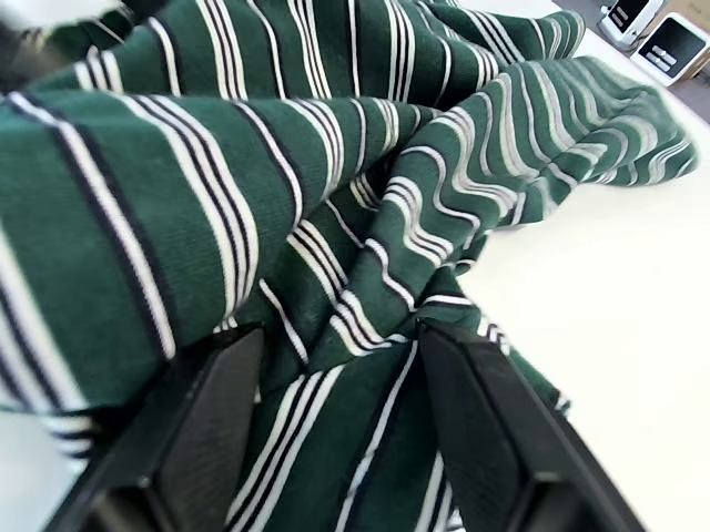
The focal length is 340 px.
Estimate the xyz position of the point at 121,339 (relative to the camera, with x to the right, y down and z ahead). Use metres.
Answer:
(-0.044, 0.010, 0.064)

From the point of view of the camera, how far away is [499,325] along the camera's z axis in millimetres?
135

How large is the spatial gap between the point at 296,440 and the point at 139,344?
0.05m

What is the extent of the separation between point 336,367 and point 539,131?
0.15 metres

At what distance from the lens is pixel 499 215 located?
13.2 cm

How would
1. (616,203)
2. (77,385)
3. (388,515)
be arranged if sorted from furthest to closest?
(616,203), (388,515), (77,385)

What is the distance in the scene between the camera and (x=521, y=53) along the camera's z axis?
185mm

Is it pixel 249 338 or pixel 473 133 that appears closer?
pixel 249 338

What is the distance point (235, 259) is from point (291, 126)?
0.04m

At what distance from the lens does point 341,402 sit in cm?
9.2

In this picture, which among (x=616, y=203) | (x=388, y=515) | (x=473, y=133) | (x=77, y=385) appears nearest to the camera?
(x=77, y=385)

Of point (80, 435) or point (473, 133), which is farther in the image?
point (473, 133)

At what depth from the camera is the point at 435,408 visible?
0.08 metres

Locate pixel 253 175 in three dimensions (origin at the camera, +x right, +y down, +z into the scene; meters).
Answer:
(-0.024, -0.026, 0.079)

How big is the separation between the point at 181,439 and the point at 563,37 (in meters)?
0.27

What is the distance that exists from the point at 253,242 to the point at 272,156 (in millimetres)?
22

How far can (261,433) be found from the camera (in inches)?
3.54

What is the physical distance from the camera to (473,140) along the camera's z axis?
130 millimetres

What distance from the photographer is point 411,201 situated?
11.2 cm

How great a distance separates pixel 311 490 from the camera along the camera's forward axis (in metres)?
0.09

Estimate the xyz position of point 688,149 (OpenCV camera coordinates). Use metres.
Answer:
(0.203, -0.083, 0.200)

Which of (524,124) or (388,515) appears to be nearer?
(388,515)
